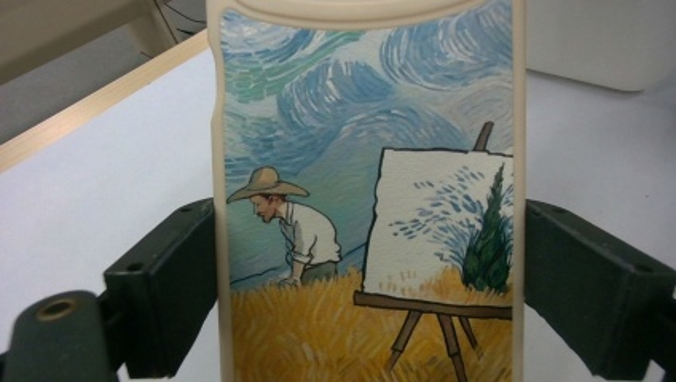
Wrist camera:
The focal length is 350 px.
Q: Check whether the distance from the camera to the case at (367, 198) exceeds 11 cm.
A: No.
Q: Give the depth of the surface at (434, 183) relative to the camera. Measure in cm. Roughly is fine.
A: Roughly 8 cm from the viewpoint.
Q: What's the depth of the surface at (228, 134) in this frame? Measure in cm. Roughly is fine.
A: 8 cm from the camera.
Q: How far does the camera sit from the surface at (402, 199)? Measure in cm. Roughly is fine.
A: Estimated at 8 cm.
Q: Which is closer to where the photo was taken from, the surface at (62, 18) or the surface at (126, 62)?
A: The surface at (62, 18) is the nearer one.
